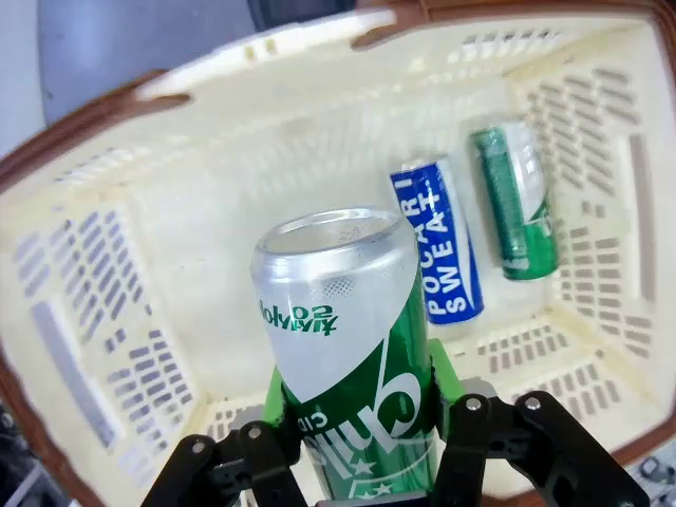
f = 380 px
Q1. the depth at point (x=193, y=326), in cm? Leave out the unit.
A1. 32.8

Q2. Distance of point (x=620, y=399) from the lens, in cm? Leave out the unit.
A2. 20.8

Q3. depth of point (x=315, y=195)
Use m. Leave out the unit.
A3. 0.311

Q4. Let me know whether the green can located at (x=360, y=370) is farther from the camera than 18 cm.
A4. No

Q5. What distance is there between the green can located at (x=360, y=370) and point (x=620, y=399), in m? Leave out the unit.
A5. 0.236

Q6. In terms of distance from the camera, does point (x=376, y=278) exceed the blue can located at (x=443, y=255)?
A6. No

